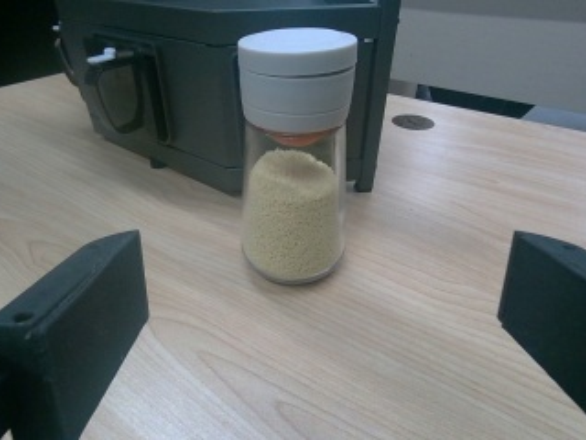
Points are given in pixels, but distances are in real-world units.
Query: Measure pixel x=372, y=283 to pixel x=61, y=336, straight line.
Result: 0.227 m
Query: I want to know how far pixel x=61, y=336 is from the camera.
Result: 0.061 m
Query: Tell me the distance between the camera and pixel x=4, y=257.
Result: 0.283 m
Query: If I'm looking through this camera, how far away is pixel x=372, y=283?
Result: 0.268 m
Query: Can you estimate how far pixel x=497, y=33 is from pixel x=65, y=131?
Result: 1.410 m
